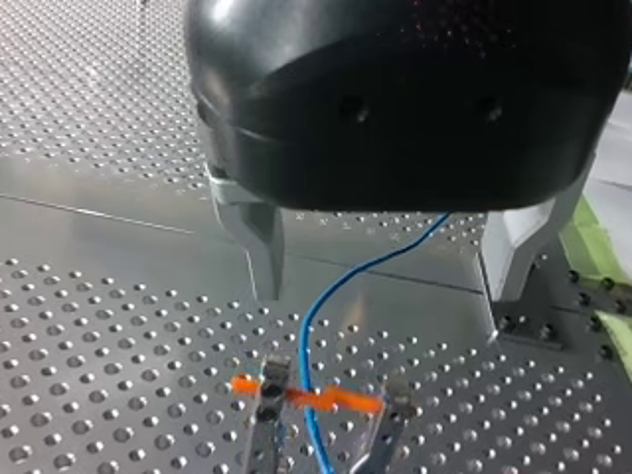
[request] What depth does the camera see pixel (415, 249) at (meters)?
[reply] 0.481m
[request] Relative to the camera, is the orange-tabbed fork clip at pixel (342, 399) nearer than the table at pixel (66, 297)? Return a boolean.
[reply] true
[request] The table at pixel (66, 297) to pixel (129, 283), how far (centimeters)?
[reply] 3.8cm
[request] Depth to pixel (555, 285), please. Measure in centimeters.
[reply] 47.5cm
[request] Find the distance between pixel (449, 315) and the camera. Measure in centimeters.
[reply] 41.8cm
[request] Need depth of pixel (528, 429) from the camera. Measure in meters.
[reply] 0.342m
